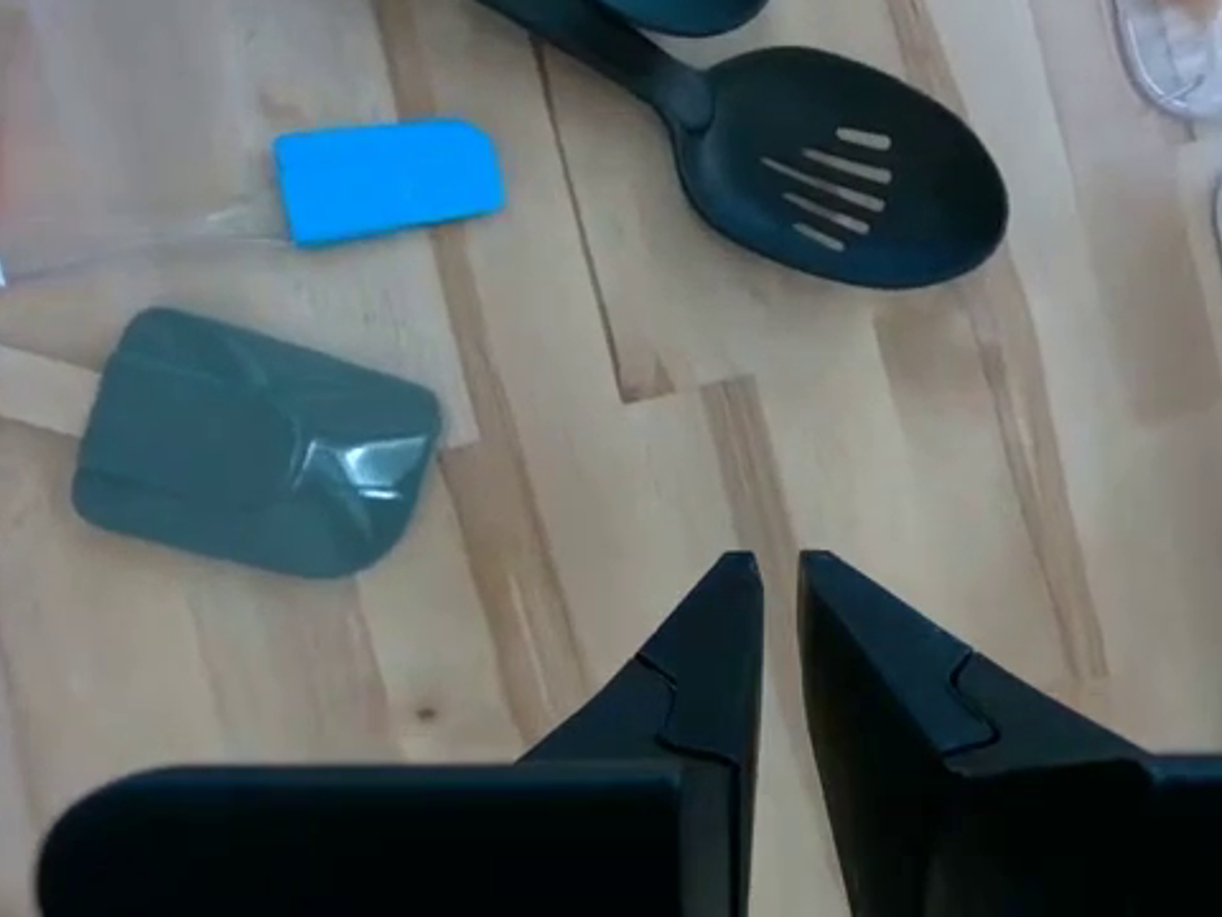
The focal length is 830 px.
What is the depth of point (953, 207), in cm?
25.3
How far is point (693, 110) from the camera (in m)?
0.25
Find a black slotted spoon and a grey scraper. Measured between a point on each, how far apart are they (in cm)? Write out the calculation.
Black slotted spoon: at (846, 174), depth ≈ 26.3 cm
Grey scraper: at (248, 472), depth ≈ 22.2 cm
Gap across the image ≈ 19.2 cm
Depth gap = 26.3 - 22.2 = 4.1 cm
Total distance = sqrt(gap across the image^2 + depth gap^2) = sqrt(19.2^2 + 4.1^2) = 19.6 cm
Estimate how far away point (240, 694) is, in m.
0.23
